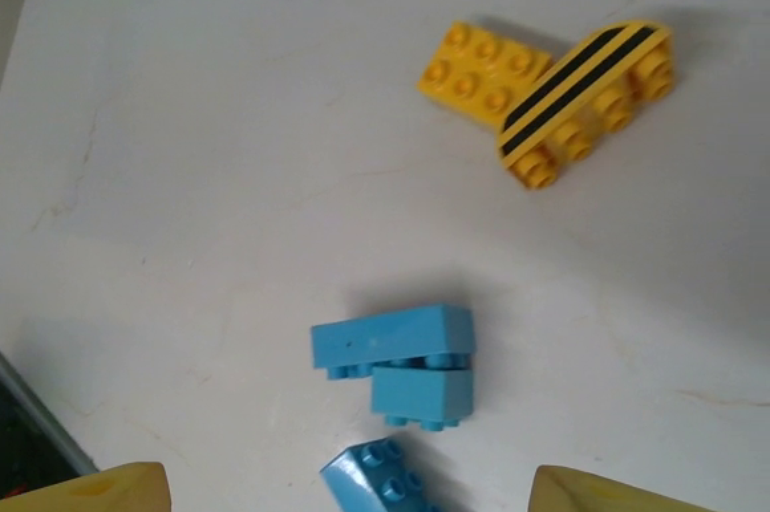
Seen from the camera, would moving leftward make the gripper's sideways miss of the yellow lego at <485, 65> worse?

yes

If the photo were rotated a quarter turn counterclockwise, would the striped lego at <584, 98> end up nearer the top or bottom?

top

